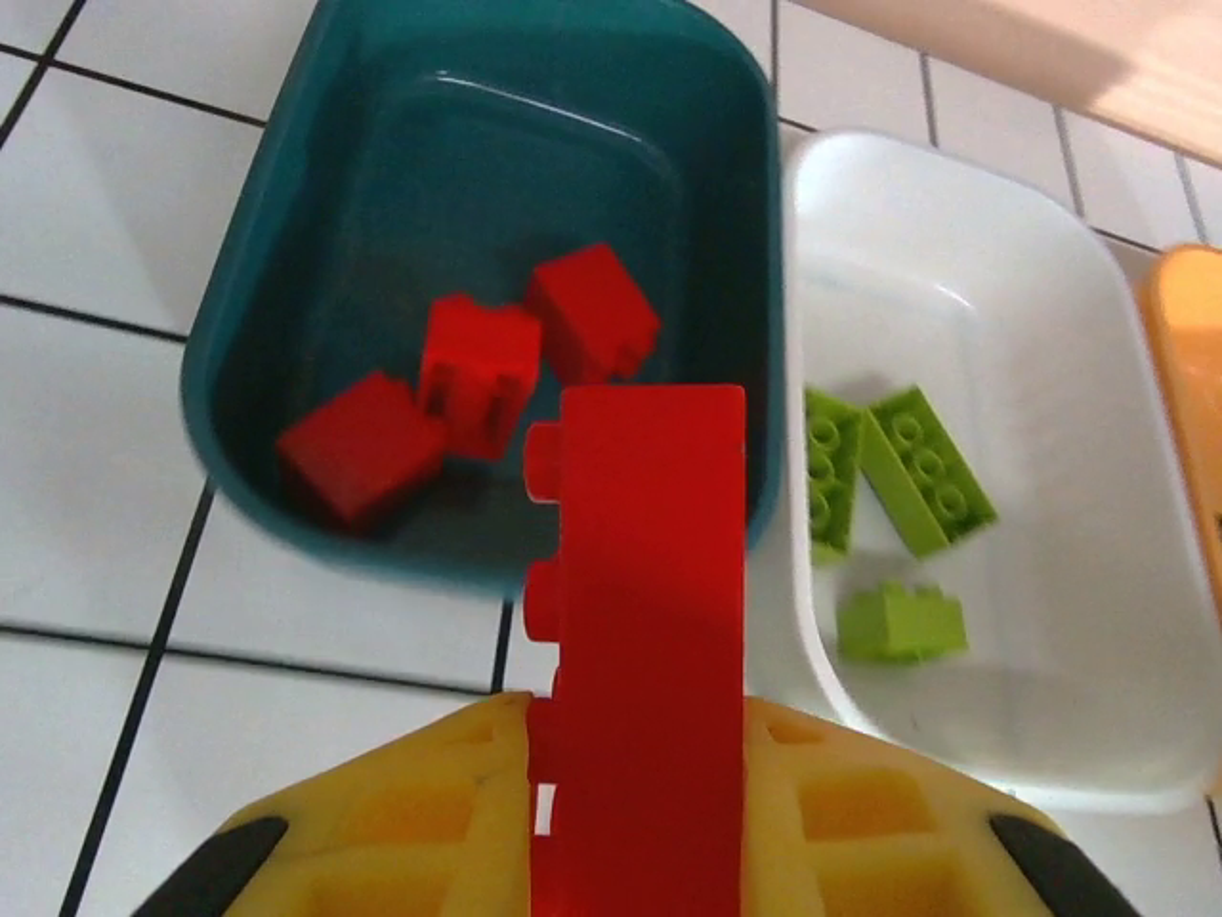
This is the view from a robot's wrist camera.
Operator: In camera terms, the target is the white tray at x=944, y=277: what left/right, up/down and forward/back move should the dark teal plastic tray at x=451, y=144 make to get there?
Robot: right 0.226 meters, then down 0.044 meters, then forward 0.047 meters
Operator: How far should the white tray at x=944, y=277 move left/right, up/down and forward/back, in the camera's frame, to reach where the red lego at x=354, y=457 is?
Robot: left 0.235 meters, then down 0.087 meters, then back 0.140 meters
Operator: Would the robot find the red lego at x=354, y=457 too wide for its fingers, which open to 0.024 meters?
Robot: yes
